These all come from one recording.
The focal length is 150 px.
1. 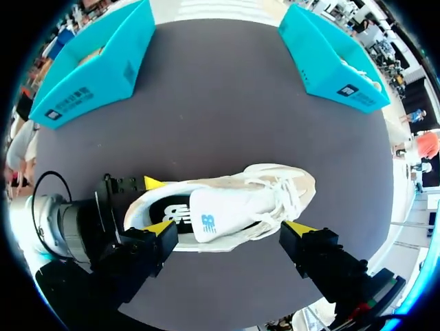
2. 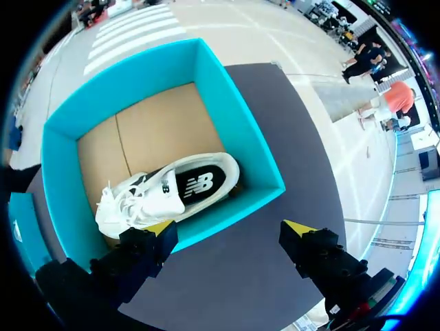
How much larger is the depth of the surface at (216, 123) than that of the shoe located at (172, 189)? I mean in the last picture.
Approx. 0.122 m
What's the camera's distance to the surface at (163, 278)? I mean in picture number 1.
Approx. 0.214 m
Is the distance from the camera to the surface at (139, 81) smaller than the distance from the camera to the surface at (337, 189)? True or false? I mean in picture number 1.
True
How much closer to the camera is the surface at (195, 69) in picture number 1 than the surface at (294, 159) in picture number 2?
0.104 m
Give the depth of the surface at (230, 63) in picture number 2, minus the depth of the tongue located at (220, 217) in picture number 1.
1.066 m
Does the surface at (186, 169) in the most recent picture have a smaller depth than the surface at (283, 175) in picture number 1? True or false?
False
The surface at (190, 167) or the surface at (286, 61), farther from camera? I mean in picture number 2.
The surface at (286, 61)
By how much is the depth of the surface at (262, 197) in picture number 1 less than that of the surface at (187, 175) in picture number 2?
0.067 m
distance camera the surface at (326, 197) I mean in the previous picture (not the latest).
Approx. 0.281 m
